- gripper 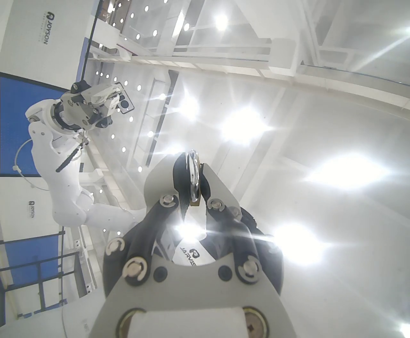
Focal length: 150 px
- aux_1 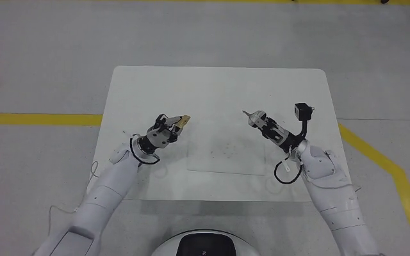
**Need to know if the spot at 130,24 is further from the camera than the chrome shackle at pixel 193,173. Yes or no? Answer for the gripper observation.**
Yes

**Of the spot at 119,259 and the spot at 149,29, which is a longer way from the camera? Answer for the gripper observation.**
The spot at 149,29

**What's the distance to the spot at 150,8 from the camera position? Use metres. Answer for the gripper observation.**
4.51m

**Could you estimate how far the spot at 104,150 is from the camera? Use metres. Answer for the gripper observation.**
6.31m

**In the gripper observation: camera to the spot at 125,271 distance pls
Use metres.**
0.06m

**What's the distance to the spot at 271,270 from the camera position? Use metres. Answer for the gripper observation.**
0.07m

